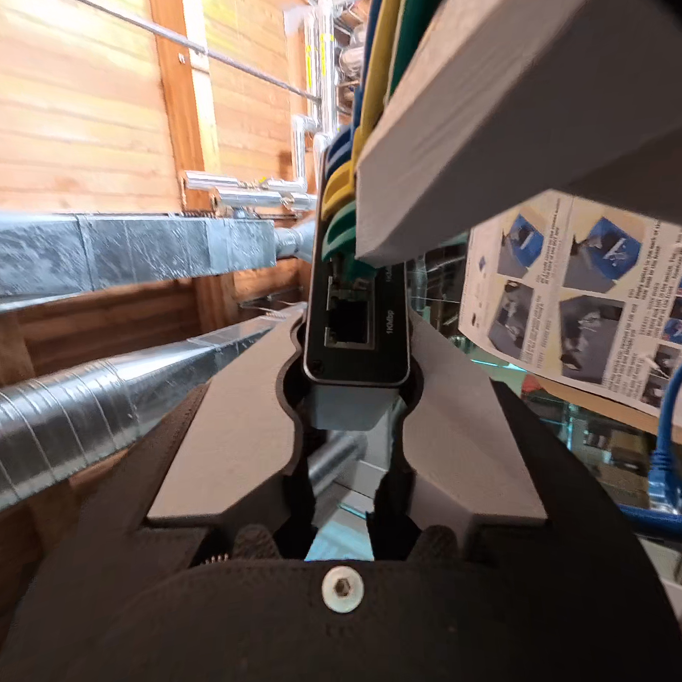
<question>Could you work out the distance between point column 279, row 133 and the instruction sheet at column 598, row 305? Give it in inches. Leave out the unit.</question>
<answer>131.7</answer>
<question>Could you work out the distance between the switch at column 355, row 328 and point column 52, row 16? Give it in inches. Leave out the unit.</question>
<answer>109.3</answer>
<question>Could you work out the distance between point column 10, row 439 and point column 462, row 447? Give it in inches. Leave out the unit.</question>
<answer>73.3</answer>
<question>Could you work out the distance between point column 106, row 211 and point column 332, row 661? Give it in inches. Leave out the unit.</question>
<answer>105.2</answer>
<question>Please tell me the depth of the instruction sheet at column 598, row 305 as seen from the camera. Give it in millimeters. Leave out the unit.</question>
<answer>477</answer>
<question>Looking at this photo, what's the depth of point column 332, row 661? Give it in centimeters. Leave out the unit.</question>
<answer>4.4</answer>
